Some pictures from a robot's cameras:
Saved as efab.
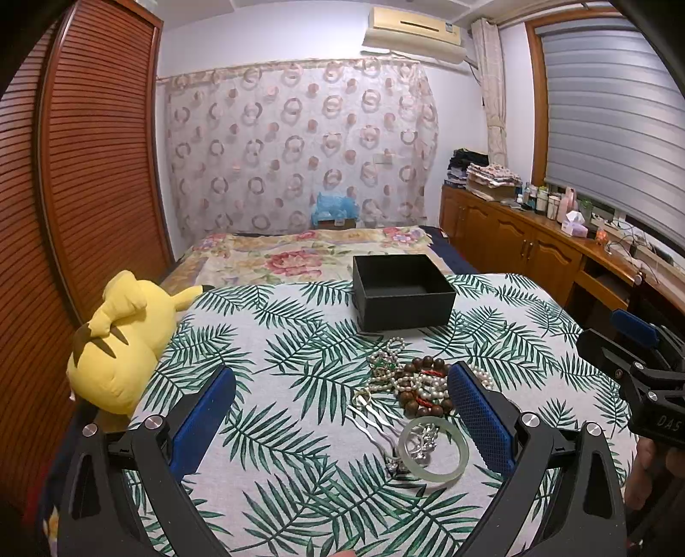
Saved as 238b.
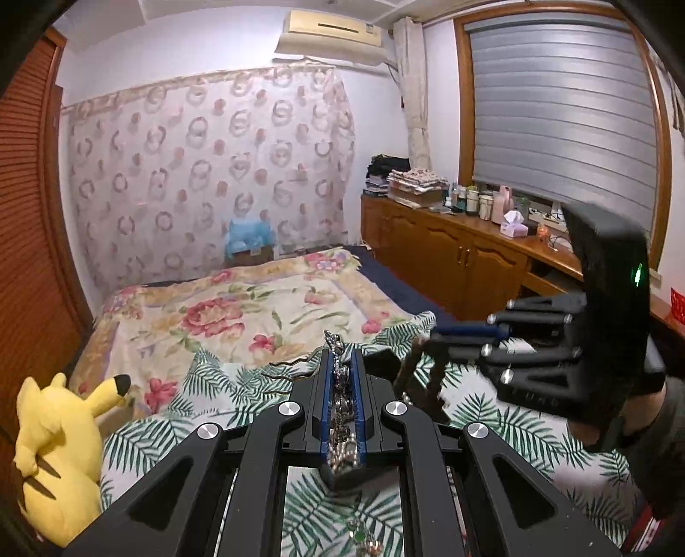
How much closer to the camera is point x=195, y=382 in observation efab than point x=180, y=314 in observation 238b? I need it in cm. 71.0 cm.
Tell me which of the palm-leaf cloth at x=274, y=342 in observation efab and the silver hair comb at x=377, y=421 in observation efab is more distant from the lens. The palm-leaf cloth.
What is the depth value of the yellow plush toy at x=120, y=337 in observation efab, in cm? 45.4 cm.
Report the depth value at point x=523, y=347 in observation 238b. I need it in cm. 38.9 cm.
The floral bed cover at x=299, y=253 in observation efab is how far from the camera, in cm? 132.1 cm.
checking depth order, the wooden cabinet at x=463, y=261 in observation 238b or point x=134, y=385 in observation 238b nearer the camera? Point x=134, y=385 in observation 238b.
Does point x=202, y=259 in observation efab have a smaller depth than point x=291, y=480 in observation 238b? No.
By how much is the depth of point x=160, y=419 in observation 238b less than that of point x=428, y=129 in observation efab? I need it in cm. 162.3 cm.
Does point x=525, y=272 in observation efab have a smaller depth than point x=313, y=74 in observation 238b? Yes.
